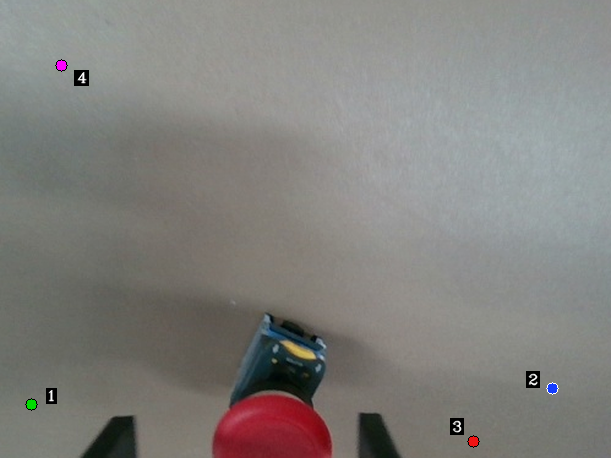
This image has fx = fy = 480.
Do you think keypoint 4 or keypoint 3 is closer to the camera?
Keypoint 4.
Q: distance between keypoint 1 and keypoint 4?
Approximately 6.4 inches.
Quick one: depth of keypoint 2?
Approximately 9.1 inches.
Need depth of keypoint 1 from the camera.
Approximately 8.8 inches.
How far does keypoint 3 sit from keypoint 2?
Approximately 1.8 inches.
